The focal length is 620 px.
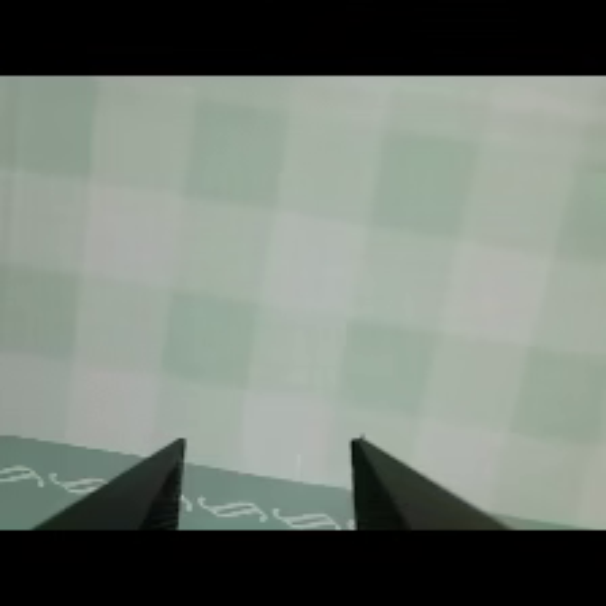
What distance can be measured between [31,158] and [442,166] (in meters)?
0.17

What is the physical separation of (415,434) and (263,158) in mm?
144

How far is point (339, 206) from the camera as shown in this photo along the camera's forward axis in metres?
0.27

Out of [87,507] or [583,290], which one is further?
[583,290]

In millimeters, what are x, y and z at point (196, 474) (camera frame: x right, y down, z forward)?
(-32, 67, 300)

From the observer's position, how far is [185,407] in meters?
0.29

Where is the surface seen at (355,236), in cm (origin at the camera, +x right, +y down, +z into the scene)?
(4.0, -4.4, 27.0)

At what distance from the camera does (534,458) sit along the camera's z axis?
0.962ft

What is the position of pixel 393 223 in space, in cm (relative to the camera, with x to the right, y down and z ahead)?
(5.6, -4.9, 26.8)

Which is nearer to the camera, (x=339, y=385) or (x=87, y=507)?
(x=87, y=507)

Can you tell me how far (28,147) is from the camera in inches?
10.43

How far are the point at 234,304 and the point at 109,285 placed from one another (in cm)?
5.7

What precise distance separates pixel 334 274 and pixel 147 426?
11.3cm

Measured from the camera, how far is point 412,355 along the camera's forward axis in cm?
28.3

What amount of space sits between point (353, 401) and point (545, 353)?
0.09 meters

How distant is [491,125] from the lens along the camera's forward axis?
25.8cm

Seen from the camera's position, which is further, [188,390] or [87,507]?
[188,390]

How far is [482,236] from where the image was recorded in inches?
10.59

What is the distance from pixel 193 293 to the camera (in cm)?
27.9

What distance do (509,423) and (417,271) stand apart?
0.09 m

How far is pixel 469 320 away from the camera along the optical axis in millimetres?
278
